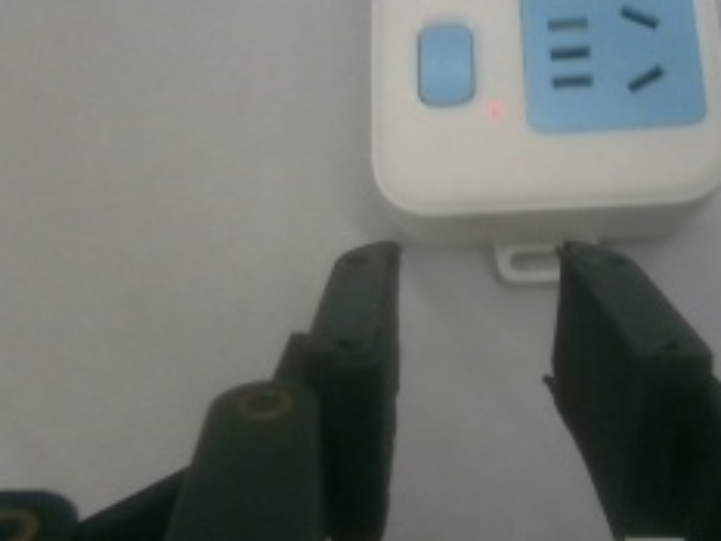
How far into the scene is the point at <673, 406>, counting from the camera? Answer: The point at <673, 406> appears at a camera distance of 7.0 cm.
The point at <502, 261> closer than 19 cm to the lens? (Y/N) Answer: Y.
Need to know if the point at <580, 208> is further from the camera than the point at <546, 295>. (Y/N) Answer: N.
Is the point at <626, 208> less than 30 cm out from the lens? (Y/N) Answer: Y.
